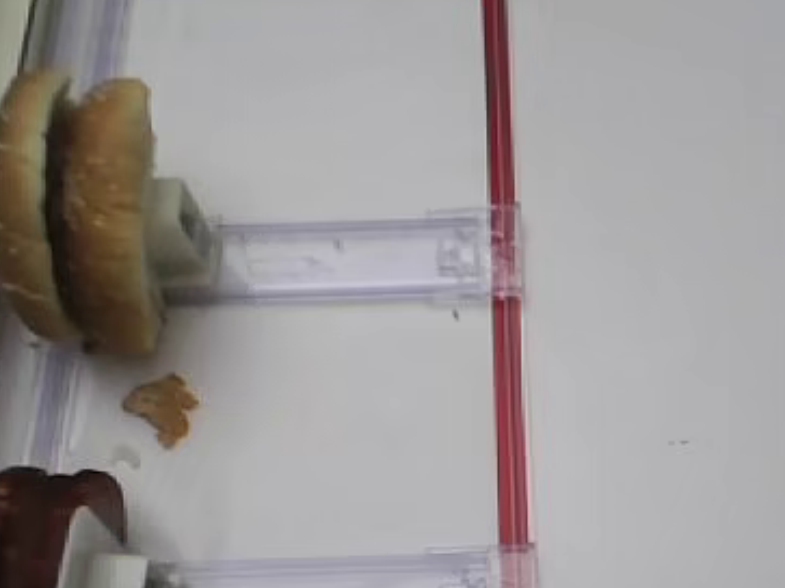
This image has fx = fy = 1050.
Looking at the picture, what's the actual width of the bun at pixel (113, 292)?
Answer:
approximately 0.024 m
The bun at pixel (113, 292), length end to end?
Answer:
approximately 0.088 m
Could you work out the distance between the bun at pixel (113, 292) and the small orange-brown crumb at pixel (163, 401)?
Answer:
approximately 0.059 m
